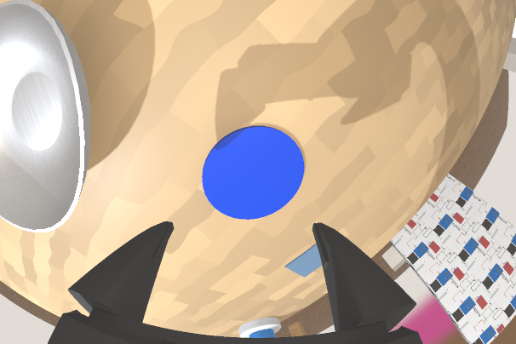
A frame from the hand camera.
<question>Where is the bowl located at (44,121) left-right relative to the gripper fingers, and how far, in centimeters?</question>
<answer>left: 16.5 cm</answer>
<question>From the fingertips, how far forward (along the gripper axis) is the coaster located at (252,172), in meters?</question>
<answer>0.069 m</answer>
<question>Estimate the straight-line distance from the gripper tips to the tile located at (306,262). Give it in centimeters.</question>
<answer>19.7 cm</answer>
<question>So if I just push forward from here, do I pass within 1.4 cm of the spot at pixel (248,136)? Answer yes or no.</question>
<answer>no</answer>
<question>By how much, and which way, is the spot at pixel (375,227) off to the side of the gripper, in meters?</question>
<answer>right: 0.195 m</answer>
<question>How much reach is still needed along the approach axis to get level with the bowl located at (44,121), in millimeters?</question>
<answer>20 mm</answer>
